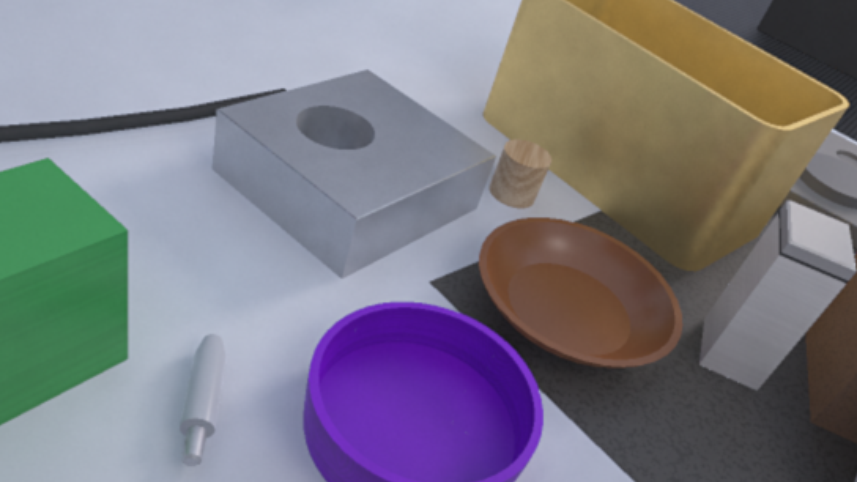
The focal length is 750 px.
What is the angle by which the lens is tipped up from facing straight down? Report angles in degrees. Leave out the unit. 53
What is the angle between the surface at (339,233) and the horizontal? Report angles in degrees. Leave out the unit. 90
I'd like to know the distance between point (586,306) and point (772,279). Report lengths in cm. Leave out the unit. 7
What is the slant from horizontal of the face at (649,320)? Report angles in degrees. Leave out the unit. 41
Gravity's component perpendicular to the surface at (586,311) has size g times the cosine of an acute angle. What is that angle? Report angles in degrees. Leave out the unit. 0
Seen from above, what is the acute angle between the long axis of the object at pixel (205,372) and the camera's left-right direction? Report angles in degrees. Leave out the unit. 85
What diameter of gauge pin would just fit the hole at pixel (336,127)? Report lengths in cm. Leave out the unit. 3
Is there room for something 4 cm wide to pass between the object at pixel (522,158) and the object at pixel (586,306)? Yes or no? no
